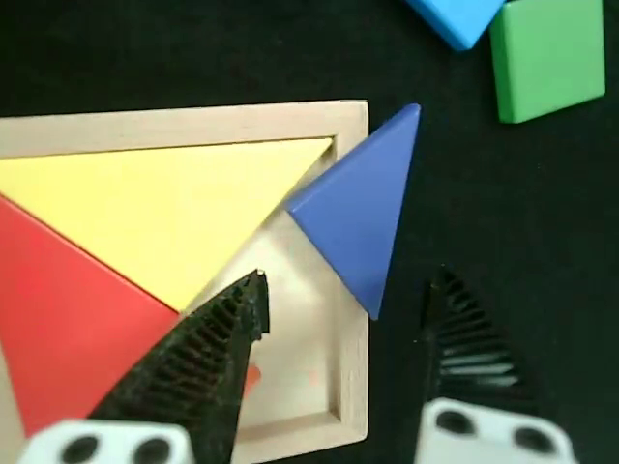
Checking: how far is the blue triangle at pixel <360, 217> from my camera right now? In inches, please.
5.8 in
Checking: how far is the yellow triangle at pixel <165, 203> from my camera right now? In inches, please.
5.4 in
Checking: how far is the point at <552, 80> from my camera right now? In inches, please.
5.9 in
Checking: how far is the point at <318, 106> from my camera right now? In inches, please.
5.5 in
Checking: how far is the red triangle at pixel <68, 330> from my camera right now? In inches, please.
5.5 in
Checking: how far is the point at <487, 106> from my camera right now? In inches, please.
6.2 in
